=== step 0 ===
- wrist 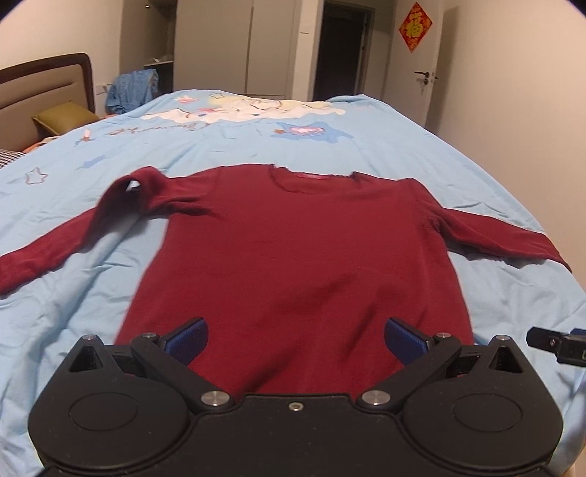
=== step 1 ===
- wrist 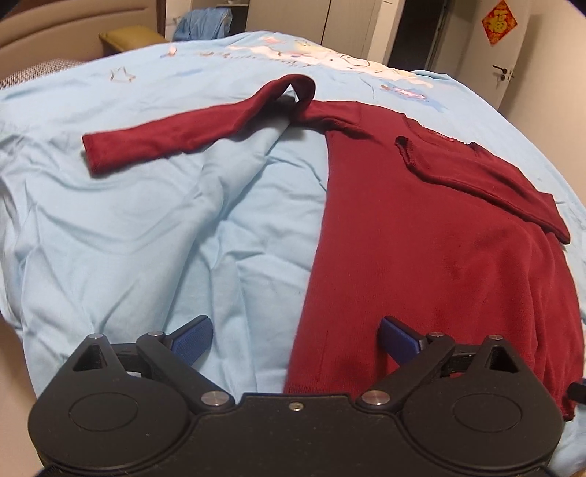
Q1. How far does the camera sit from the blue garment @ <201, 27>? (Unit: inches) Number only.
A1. 71.5

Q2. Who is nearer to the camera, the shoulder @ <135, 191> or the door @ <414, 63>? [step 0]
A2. shoulder

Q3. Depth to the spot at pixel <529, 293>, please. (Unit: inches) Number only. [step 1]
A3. 7.4

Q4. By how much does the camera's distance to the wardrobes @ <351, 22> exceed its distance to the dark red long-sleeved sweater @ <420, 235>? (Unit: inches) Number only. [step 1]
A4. 71.0

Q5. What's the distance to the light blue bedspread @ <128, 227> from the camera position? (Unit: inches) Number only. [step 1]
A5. 6.9

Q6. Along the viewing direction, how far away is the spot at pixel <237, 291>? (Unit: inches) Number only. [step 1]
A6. 6.7

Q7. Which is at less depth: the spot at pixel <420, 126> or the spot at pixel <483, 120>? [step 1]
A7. spot at pixel <420, 126>

